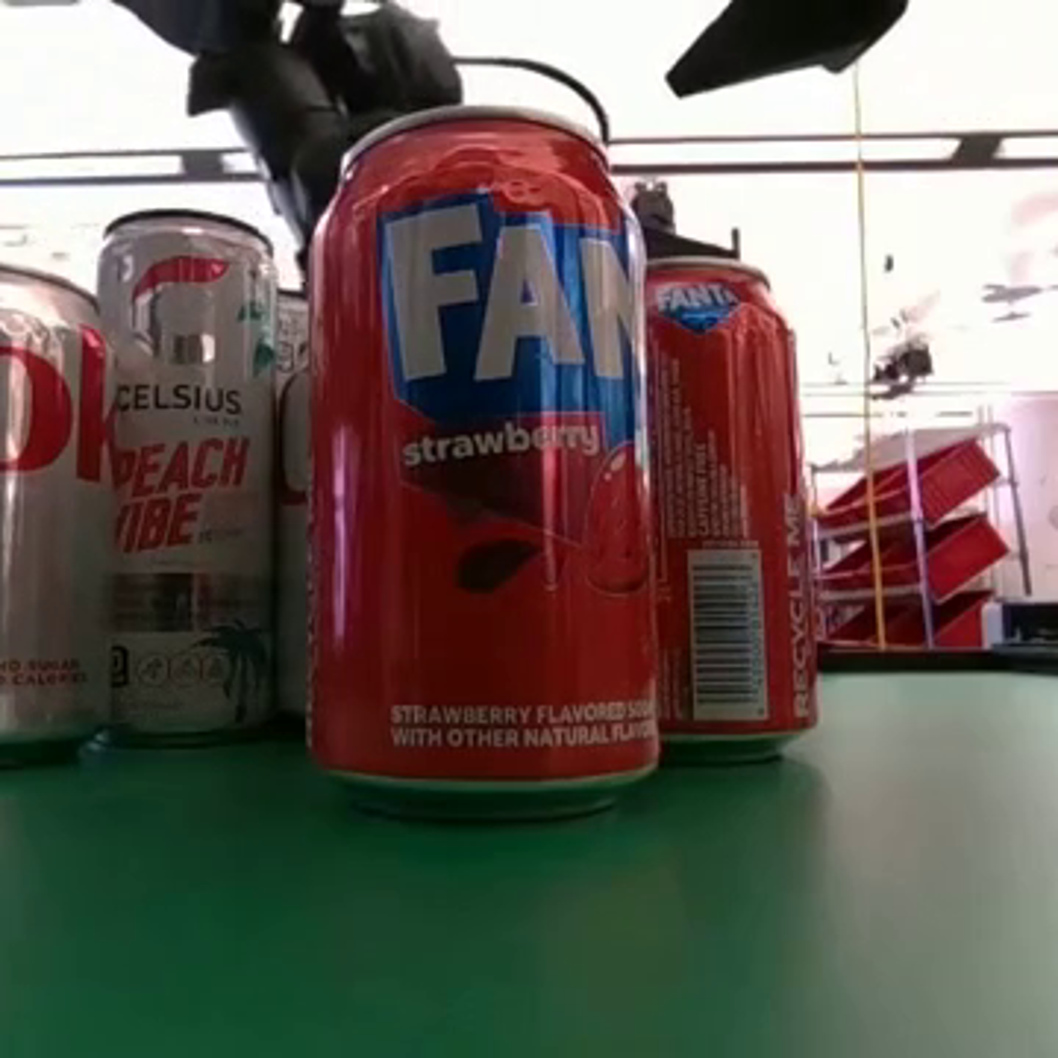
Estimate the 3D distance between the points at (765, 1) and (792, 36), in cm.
1.6
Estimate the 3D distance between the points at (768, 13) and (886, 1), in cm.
5.7
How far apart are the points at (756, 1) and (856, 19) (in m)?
0.038
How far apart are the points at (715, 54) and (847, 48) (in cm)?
5.8
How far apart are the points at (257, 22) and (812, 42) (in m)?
0.314
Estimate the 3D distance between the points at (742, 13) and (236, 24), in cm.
29.3
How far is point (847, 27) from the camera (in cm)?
35.1
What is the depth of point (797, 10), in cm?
34.9
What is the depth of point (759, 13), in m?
0.348
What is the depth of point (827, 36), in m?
0.350
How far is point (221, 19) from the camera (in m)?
0.522
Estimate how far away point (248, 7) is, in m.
0.514
